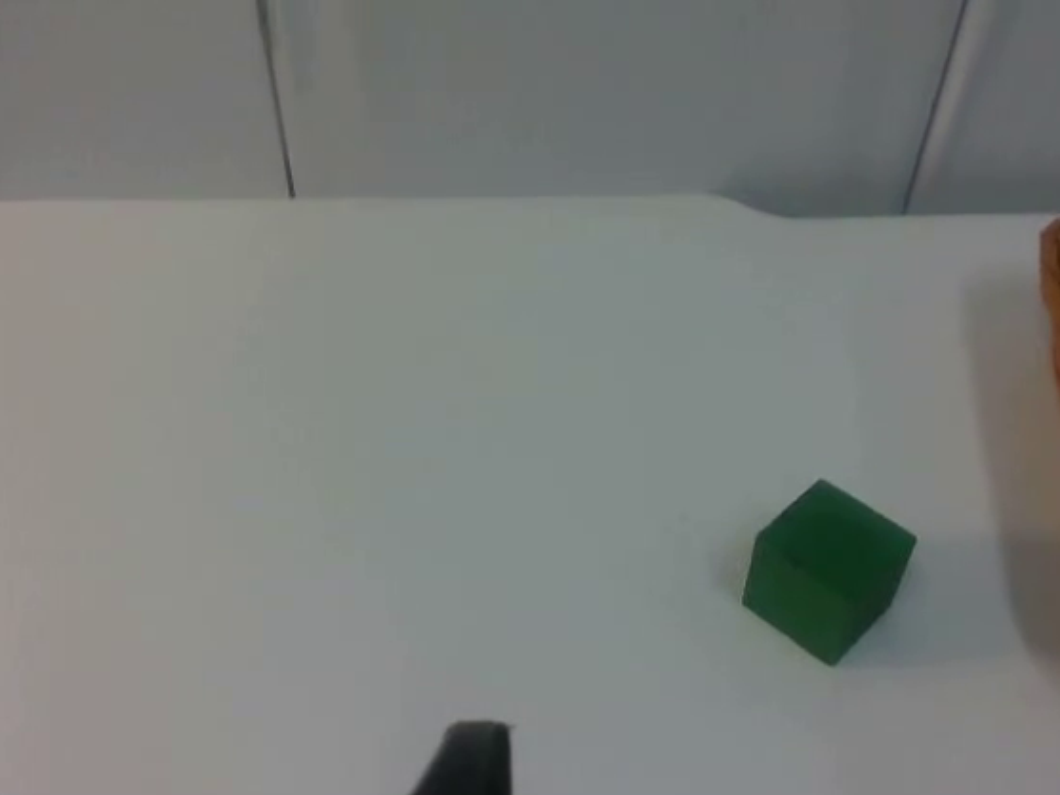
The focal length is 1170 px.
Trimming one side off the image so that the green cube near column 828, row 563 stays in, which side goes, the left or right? Left.
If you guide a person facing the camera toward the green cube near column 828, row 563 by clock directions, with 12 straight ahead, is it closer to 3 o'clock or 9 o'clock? 9 o'clock.
